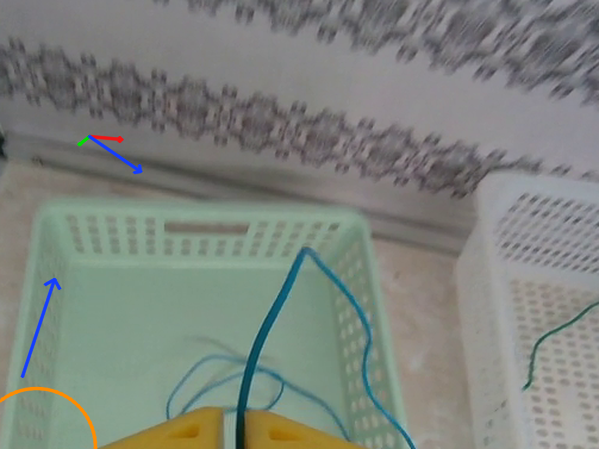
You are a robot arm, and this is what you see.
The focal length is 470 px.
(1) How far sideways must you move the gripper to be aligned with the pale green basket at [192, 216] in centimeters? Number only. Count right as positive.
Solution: -3.3
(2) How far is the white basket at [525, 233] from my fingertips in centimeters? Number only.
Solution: 43.8
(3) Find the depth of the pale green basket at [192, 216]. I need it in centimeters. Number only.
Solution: 36.3
